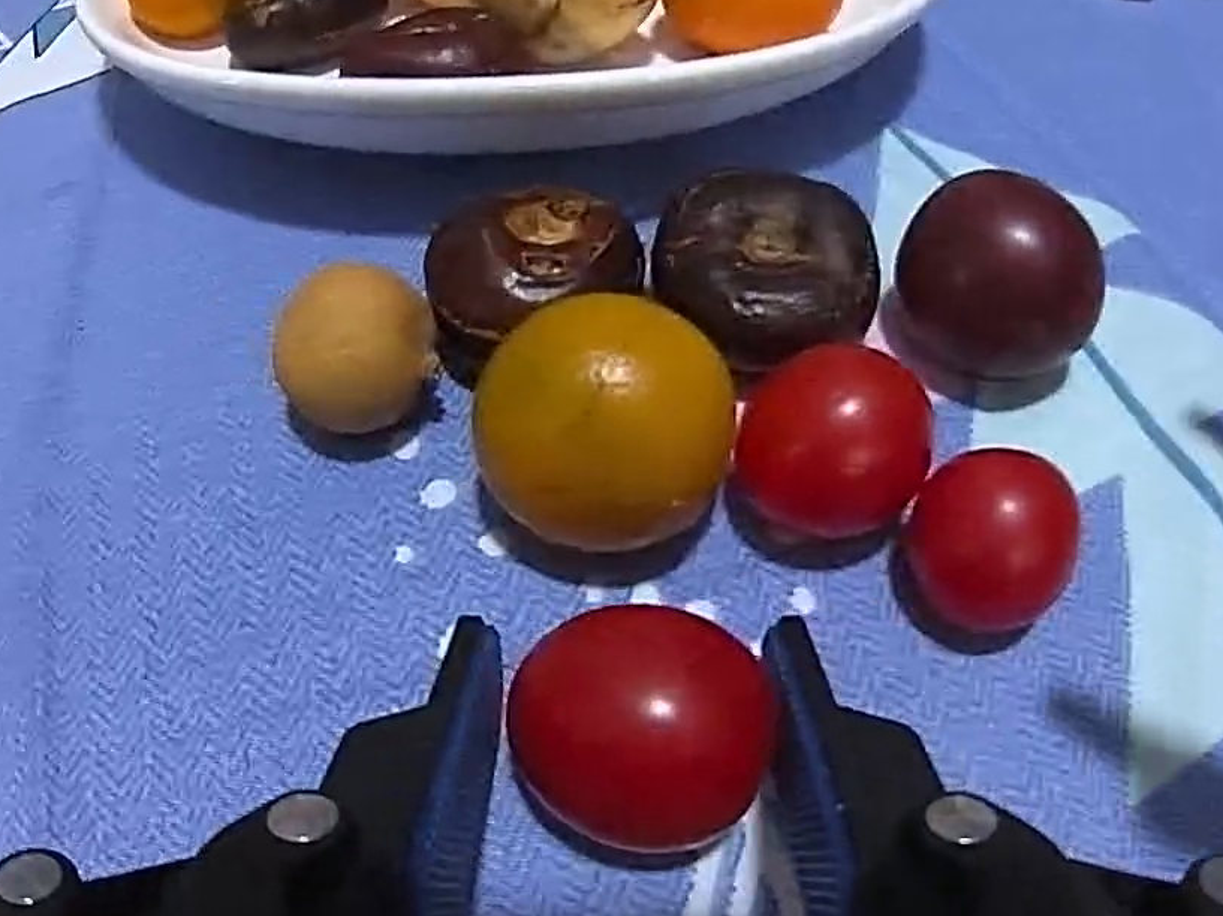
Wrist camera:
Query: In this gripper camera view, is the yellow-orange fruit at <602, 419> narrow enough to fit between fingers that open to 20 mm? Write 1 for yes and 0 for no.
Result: 0
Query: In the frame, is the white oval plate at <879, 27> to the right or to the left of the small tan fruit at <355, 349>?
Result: Right.
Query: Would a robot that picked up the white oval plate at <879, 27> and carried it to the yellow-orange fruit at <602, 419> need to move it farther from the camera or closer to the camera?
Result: Closer.
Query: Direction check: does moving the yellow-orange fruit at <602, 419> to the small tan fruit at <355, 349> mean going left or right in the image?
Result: Left.
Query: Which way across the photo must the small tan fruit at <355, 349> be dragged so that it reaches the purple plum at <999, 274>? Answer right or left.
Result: Right.
